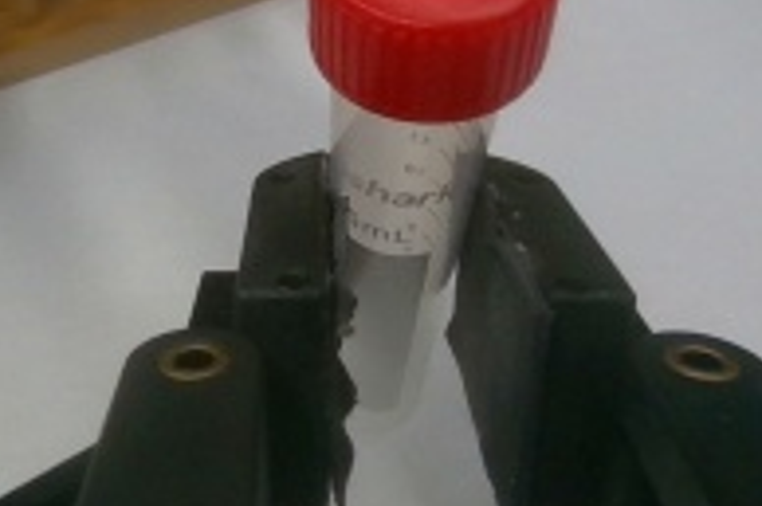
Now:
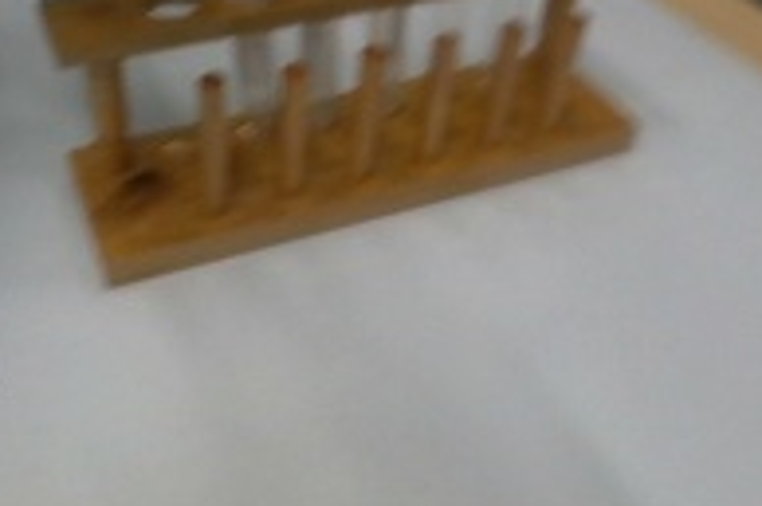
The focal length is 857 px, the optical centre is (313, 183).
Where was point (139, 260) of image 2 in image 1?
out of view
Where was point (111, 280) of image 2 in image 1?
out of view
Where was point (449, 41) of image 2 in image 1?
out of view
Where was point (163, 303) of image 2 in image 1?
out of view
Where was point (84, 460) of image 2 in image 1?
out of view
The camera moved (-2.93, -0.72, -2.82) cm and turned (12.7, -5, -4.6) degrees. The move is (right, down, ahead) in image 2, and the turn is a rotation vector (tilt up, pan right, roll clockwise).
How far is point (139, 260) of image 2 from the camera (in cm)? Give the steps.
In image 1: out of view, so can't triangulate
Depth ≈ 30.9 cm
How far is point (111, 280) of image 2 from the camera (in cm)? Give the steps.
In image 1: out of view, so can't triangulate
Depth ≈ 30.9 cm
